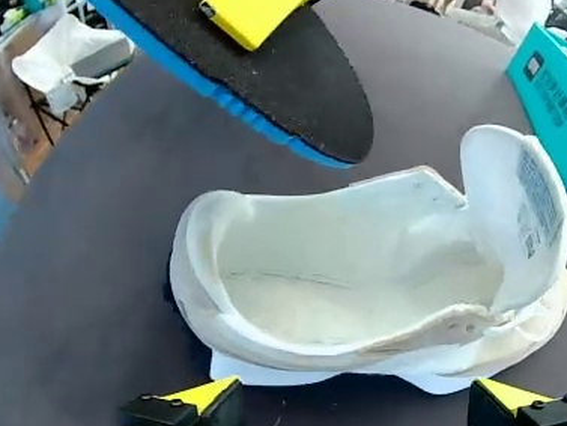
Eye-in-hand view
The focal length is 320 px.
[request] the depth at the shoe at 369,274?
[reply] approx. 176 millimeters
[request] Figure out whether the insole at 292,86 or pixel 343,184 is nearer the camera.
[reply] the insole at 292,86
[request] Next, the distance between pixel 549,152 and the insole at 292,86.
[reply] approx. 445 millimeters
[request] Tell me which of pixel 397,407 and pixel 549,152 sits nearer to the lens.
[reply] pixel 397,407
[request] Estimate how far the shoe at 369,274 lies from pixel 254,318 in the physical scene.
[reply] approx. 71 millimeters
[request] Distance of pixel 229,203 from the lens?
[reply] approx. 137 millimeters
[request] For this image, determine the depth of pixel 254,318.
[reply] approx. 172 millimeters
